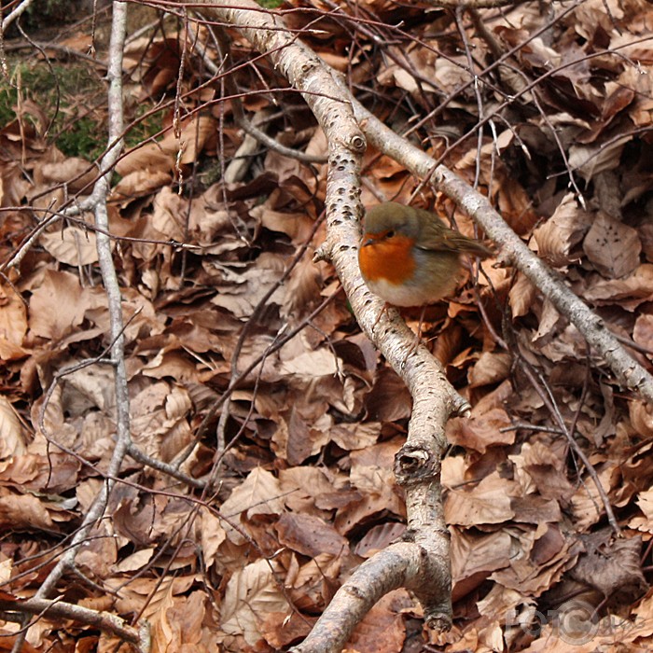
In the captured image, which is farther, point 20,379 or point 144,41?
point 144,41

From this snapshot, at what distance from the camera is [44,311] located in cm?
437

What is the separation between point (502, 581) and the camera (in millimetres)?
3035

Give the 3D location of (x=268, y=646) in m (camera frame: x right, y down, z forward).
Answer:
(-0.21, 1.17, 3.05)

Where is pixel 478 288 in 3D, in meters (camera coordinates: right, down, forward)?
(0.69, -0.17, 3.79)

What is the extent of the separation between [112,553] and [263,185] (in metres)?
2.25

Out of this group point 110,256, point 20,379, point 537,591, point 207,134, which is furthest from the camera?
point 207,134

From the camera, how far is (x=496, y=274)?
3.90 meters

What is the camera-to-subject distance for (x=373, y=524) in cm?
342

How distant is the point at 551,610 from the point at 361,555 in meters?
0.76

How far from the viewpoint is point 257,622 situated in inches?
123

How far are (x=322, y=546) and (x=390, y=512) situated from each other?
1.02ft

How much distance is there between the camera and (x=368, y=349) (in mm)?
4008

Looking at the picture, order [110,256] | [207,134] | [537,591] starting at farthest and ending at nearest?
[207,134] → [110,256] → [537,591]

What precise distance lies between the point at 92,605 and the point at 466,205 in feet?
6.93

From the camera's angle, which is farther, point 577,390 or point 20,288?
point 20,288

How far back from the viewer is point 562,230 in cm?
375

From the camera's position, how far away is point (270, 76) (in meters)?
4.85

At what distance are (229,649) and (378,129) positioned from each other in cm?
225

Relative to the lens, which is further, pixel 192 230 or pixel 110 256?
pixel 192 230

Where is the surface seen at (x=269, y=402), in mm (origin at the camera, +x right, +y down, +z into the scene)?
(-277, 367, 4020)

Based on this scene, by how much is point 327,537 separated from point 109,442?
120 cm

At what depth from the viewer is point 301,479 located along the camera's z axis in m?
3.64
